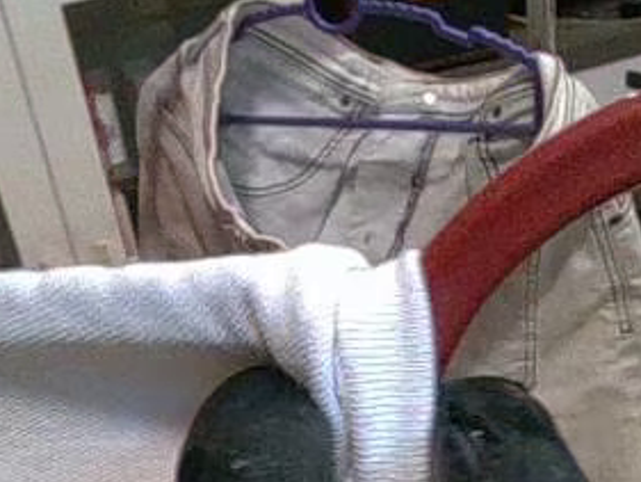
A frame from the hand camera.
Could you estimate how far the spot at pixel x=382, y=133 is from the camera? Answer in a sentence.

The spot at pixel x=382, y=133 lies at roughly 67.8 cm from the camera.

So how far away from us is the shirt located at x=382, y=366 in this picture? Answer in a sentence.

The camera sees the shirt located at x=382, y=366 at a depth of 8.5 cm.

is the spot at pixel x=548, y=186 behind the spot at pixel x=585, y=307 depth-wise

nope

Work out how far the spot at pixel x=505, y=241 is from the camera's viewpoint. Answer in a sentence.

The camera is separated from the spot at pixel x=505, y=241 by 9.0 cm.

